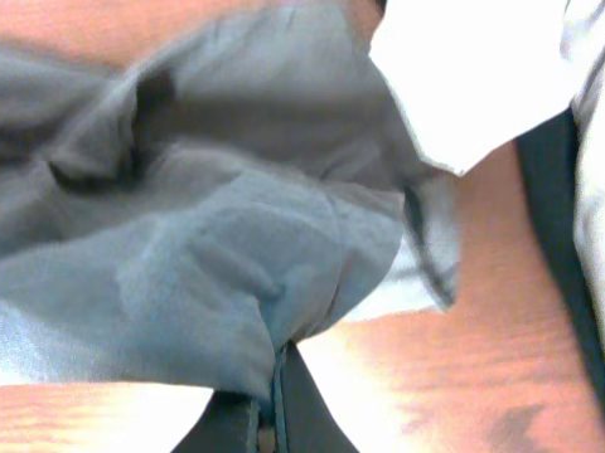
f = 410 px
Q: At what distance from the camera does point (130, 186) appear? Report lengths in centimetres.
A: Seen from the camera, point (130, 186) lies at a depth of 30.9 cm.
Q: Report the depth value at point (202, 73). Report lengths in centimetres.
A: Point (202, 73) lies at roughly 31.8 cm from the camera.
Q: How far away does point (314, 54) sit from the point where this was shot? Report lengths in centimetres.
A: Seen from the camera, point (314, 54) lies at a depth of 32.3 cm.
